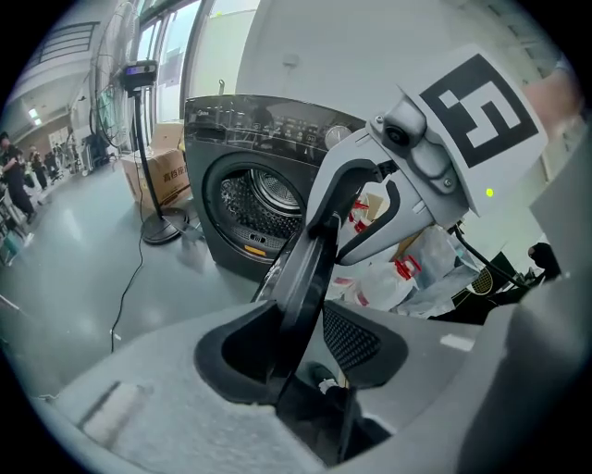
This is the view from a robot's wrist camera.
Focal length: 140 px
distance camera the machine @ (251,195)
In cm, please. Round it.
Answer: 62cm
distance from camera to the point at (373,133) (cm)? Round it.
Answer: 9cm
Is the point at (196,126) further back in the scene than the point at (268,253)?
Answer: no
Tell me the distance between the camera and the point at (286,307). In cm, please. Round it.
Answer: 10cm
Between the point at (340,342) and the machine @ (251,195), what's the distance (cm)? Round it.
Answer: 65cm
Depth reading at the point at (340,342) (cm)? Round it.
Answer: 7cm
